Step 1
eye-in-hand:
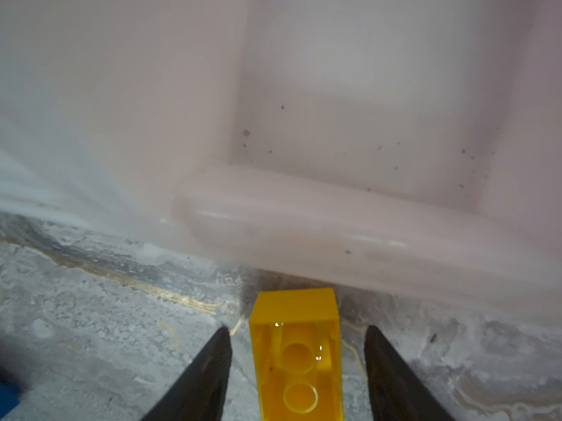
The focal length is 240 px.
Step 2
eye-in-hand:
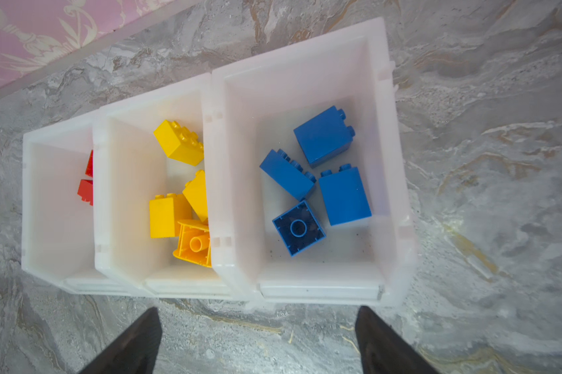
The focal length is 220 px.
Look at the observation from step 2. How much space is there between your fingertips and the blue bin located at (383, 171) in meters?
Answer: 0.108
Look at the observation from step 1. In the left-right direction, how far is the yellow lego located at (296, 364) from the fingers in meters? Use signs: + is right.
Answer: 0.001
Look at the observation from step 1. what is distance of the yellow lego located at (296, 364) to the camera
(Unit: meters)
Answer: 0.086
